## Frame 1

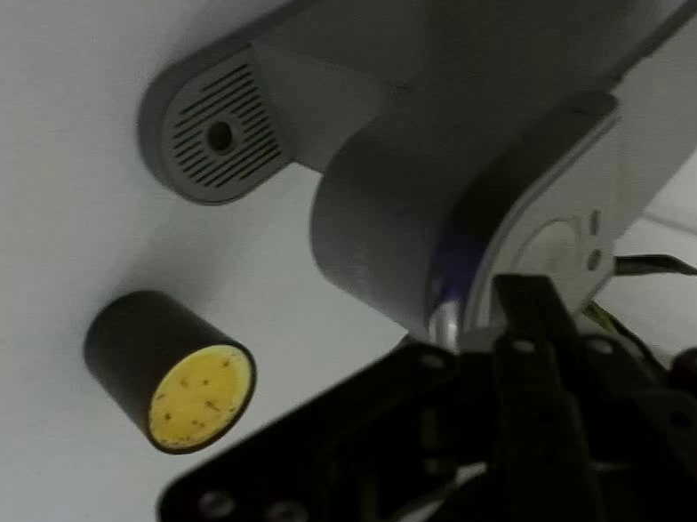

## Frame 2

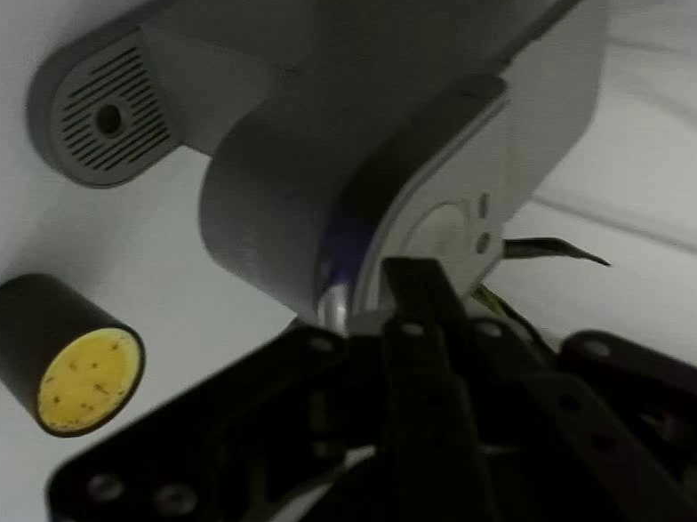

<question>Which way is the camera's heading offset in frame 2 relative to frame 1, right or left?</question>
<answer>right</answer>
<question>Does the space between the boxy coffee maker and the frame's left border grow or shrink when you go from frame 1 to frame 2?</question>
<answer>shrink</answer>
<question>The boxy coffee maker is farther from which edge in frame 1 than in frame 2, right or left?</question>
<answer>left</answer>
